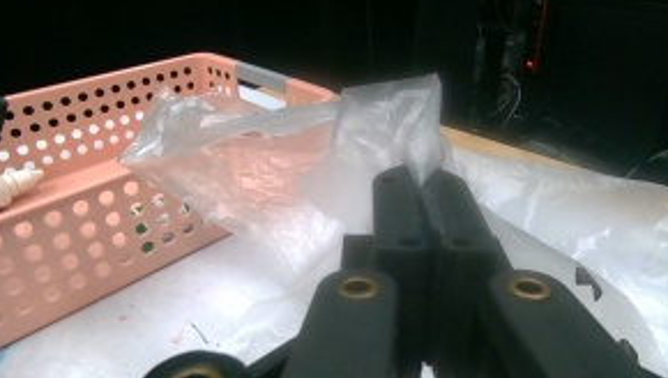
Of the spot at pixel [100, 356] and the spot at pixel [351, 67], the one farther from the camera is the spot at pixel [351, 67].
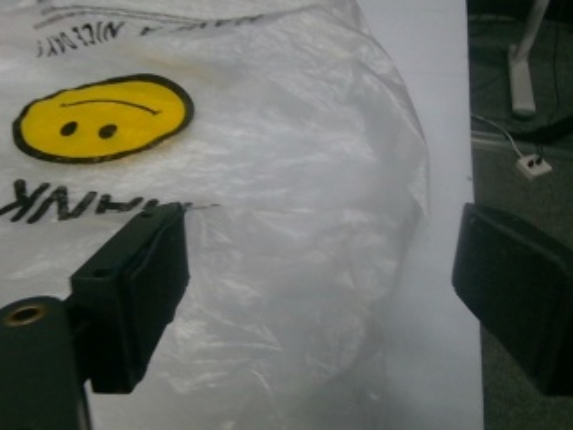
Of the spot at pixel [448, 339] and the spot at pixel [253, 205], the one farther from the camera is the spot at pixel [253, 205].
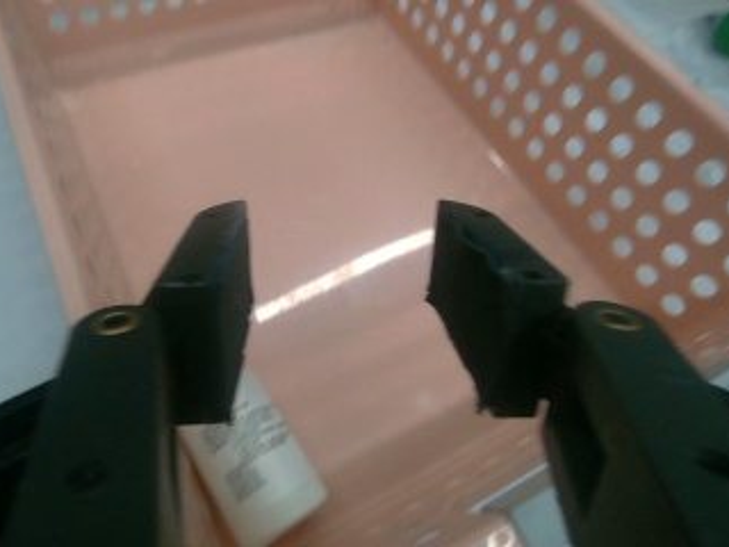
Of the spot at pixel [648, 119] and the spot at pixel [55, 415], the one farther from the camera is the spot at pixel [648, 119].
